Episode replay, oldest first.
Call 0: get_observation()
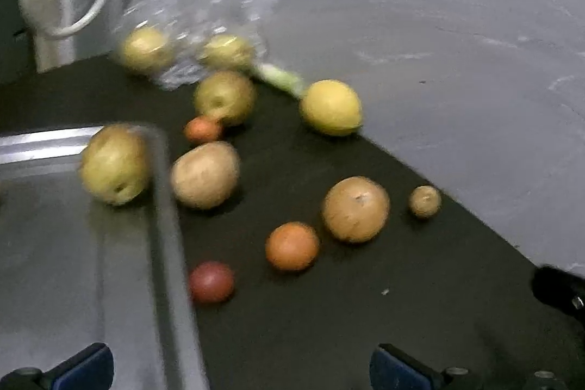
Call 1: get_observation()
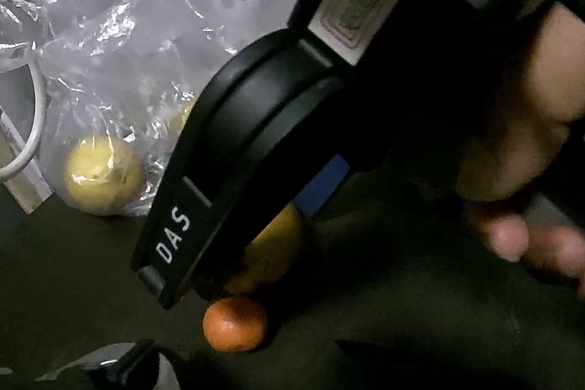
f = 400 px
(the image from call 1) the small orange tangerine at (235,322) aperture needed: 29 mm
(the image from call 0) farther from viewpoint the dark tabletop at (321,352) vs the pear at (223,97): The pear
